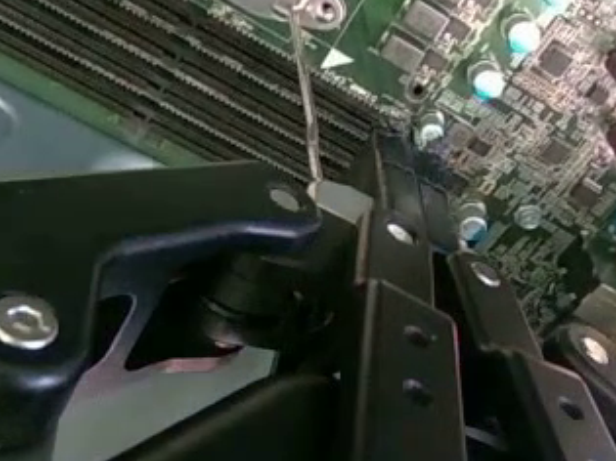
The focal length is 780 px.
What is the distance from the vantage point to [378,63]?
0.672 feet

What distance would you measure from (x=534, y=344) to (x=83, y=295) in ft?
0.205

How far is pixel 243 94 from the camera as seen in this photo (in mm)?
211

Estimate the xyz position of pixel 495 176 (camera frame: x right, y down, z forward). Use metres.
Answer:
(0.054, -0.015, 0.221)

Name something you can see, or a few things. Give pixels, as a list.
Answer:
- thin wire locking lever (306, 86)

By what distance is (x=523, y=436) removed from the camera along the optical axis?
0.088 meters

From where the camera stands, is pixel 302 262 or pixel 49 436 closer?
pixel 49 436

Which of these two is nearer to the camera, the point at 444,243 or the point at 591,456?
the point at 591,456

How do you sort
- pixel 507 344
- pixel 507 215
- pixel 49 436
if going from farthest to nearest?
pixel 507 215 > pixel 507 344 > pixel 49 436

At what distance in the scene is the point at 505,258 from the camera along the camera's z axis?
235mm

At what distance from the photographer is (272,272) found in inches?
4.22

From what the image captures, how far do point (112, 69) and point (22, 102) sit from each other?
27 mm

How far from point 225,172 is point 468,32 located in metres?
0.110

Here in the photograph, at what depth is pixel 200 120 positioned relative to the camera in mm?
216

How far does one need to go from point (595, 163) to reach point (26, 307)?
0.180m

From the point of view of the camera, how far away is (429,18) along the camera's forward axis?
0.190 m

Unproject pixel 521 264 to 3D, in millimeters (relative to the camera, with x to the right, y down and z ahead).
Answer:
(65, 10, 236)

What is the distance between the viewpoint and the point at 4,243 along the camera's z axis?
0.080 m
